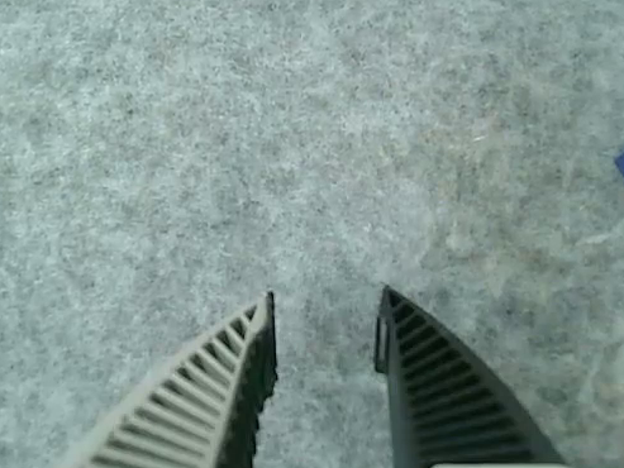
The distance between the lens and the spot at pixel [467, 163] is 16.1 centimetres.
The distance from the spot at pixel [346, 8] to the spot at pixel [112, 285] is 10.7 centimetres.
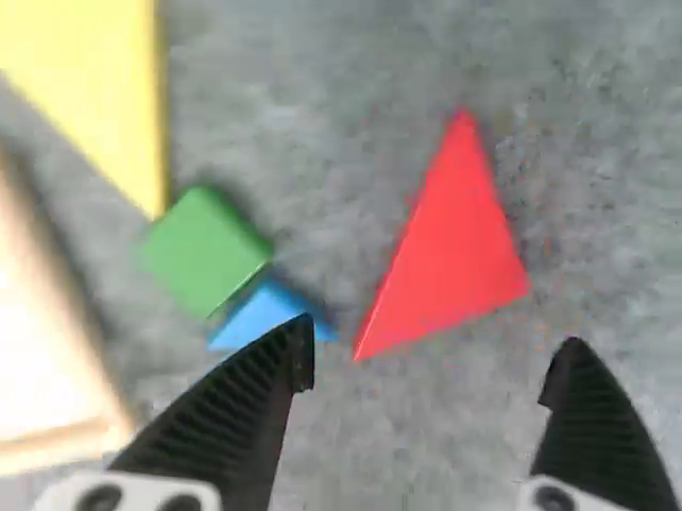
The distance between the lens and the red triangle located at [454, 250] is 16.9 centimetres.
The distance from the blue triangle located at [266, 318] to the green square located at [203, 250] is 3.3 centimetres.
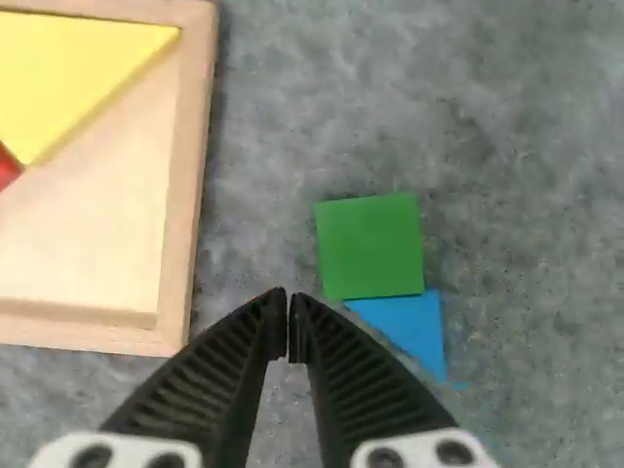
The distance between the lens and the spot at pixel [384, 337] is 16.8 centimetres.
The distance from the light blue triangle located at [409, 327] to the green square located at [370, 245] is 3.3 centimetres.
